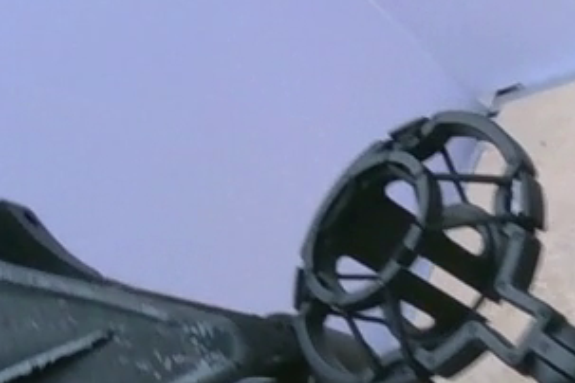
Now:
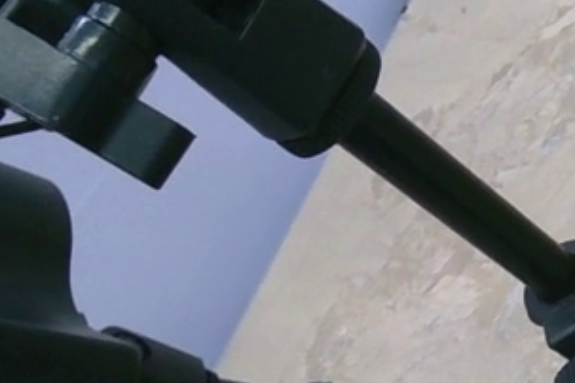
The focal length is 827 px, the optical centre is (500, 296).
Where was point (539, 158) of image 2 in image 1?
out of view
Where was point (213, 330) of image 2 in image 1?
out of view
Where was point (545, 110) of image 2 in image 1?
out of view
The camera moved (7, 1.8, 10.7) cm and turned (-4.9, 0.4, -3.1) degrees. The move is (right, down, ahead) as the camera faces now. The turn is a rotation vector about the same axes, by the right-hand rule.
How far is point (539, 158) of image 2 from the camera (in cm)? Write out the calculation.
In image 1: out of view, so can't triangulate
Depth by eye ~ 46.2 cm
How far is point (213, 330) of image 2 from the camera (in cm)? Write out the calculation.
In image 1: out of view, so can't triangulate
Depth by eye ~ 65.8 cm
